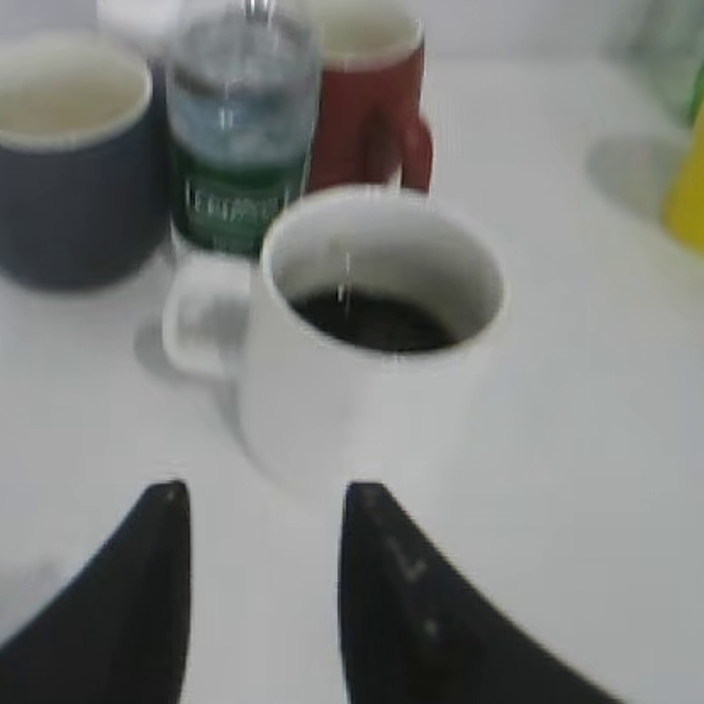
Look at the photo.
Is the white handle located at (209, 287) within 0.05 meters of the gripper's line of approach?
Yes.
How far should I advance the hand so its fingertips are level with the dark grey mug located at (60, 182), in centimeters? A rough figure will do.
22 centimeters forward.
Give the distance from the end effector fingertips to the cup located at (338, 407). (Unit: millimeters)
146 millimeters.
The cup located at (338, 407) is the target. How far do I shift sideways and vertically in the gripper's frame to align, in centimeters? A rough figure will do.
Go 3 centimeters to the right and 5 centimeters down.
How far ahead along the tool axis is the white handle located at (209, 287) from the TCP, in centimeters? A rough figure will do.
That'd be 17 centimeters.
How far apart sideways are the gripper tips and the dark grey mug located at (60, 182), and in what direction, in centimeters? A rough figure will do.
I'd say 8 centimeters to the left.
